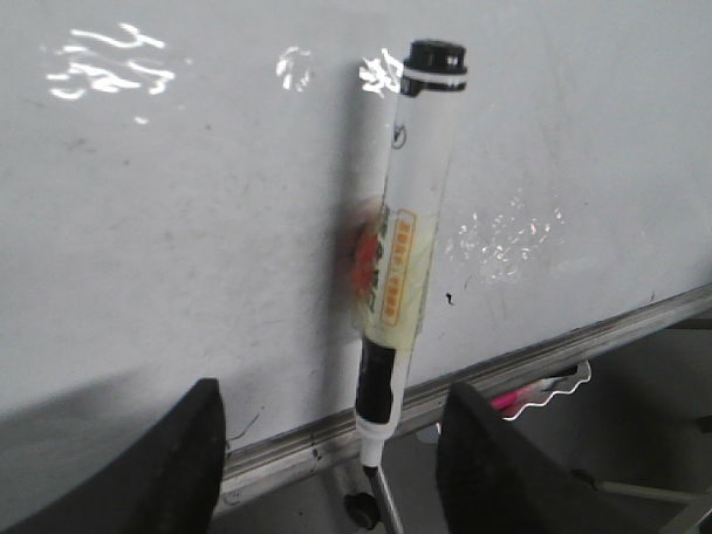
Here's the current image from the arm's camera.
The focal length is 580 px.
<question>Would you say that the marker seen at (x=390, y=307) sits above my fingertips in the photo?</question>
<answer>yes</answer>
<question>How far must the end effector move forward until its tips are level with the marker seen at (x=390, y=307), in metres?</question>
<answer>0.044</answer>
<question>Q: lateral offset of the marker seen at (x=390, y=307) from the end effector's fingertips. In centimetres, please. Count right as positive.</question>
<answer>1.5</answer>
